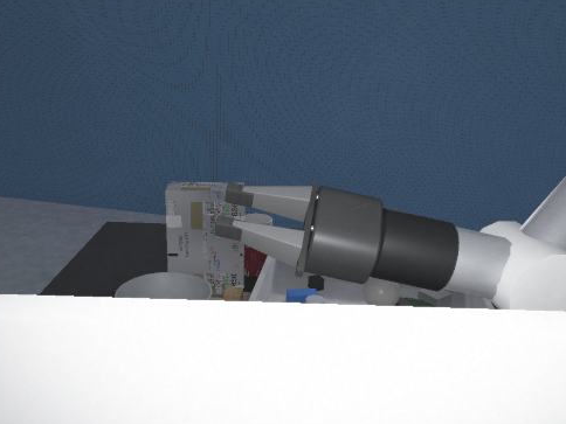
Now determine: the ball at x=380, y=292 or pixel x=457, y=301, which is farther from the camera? Reply in plain English.
Answer: Pixel x=457, y=301 lies farther out.
camera to the box at x=198, y=234 distance pls
Report lengths in centimetres. Roughly is fine. Reply in plain English.
Answer: It's 94 centimeters away.
Need depth of pixel x=346, y=263 from the camera. Report lengths in centimetres. Roughly is fine. Reply in plain English.
Answer: About 42 centimeters.
How far away does pixel x=247, y=249 sit from the point where this was shot (centimetres)? Roughly is fine. Reply in plain English.
Answer: About 103 centimeters.
